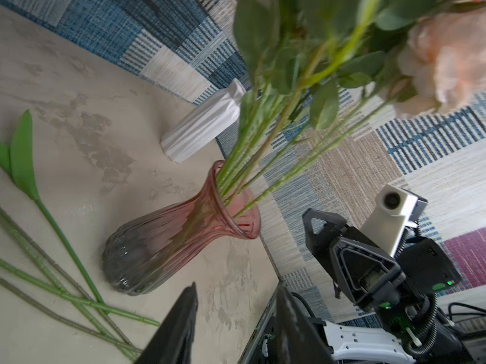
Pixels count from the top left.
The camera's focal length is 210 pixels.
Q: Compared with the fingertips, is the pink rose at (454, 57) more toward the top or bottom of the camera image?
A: Top.
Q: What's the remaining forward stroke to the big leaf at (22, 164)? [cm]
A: 17.7cm.
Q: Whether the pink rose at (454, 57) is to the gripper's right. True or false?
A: True.
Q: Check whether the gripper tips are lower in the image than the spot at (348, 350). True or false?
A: False.
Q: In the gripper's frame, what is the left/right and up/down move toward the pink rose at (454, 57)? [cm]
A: 14.5cm right / 9.3cm up.
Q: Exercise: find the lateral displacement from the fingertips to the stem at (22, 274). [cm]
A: 23.2cm left.
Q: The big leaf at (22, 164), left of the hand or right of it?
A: Left.
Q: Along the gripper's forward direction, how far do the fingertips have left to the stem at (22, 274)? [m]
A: 0.096m.
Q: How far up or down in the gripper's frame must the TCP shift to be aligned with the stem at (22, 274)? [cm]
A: 9.9cm down.
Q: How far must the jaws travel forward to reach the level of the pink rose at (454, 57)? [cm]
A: 9.8cm.
